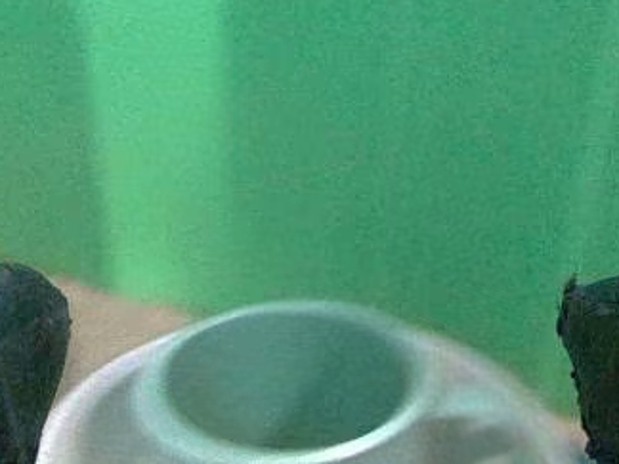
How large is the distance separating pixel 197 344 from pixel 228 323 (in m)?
0.011

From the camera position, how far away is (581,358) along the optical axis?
9.5 cm

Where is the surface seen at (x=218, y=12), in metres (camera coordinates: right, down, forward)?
(-0.038, -0.090, 0.319)

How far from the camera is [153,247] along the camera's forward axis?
15.19 inches

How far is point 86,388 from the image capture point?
227 millimetres

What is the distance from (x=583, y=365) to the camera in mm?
94

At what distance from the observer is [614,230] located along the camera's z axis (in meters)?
0.275

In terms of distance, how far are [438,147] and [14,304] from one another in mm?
228

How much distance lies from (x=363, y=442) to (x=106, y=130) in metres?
0.239

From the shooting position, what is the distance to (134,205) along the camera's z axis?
38.1 centimetres

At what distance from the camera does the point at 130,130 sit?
36.5 cm

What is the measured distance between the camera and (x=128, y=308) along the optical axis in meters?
0.404

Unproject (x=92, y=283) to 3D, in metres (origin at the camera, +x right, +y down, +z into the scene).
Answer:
(-0.119, 0.028, 0.416)

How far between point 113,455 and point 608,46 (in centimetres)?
20.1

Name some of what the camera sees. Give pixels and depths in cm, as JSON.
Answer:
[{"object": "light green cup", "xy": [302, 459], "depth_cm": 17.9}]
